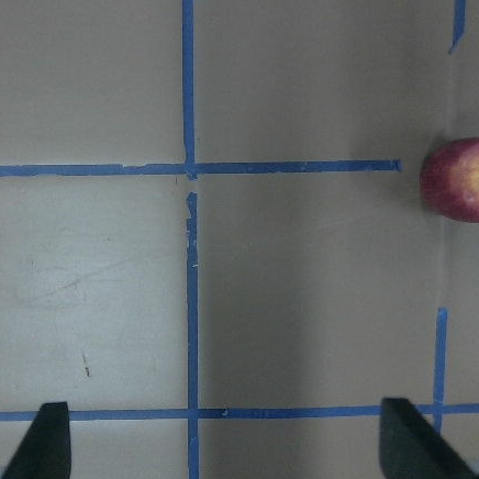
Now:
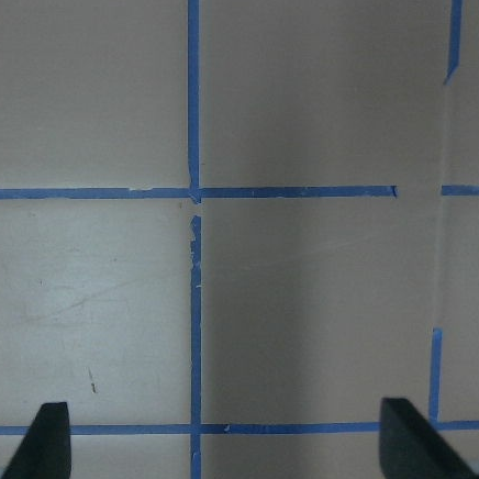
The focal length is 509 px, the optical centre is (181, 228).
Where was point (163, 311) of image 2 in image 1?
[158, 292]
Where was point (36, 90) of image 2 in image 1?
[25, 63]
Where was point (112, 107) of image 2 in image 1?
[104, 80]
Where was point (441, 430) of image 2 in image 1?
[446, 415]
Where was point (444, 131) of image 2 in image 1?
[448, 102]
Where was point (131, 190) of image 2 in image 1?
[124, 166]
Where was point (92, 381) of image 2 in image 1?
[86, 365]
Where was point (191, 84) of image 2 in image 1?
[186, 55]
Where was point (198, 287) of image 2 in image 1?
[194, 266]
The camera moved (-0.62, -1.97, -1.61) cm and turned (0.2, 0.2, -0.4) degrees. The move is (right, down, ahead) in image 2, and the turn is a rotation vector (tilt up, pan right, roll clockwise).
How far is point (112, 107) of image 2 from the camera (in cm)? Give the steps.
Same point in image 1: (104, 80)
Lens distortion: small
With the camera's turn undone = (104, 80) rotated by (-0.2, -0.2, 0.4) degrees = (103, 81)
Disparity in y = 81 − 107 = -26 px
Pixels from centre = 81 − 228 = -147 px
Depth = (focal length × move down − pixels from centre × move ahead) / disparity = (509 × (-1.97) − (-147) × (-1.61)) / (-26) = (-1002.73 − 236.67) / (-26) = -1239.4 / (-26) = 47.7 cm
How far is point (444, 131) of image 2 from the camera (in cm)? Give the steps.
Same point in image 1: (448, 102)
Lens distortion: small
With the camera's turn undone = (448, 102) rotated by (-0.2, -0.2, 0.4) degrees = (446, 106)
Disparity in y = 106 − 131 = -25 px
Pixels from centre = 106 − 228 = -122 px
Depth = (focal length × move down − pixels from centre × move ahead) / disparity = (509 × (-1.97) − (-122) × (-1.61)) / (-25) = (-1002.73 − 196.42) / (-25) = -1199.15 / (-25) = 48.0 cm
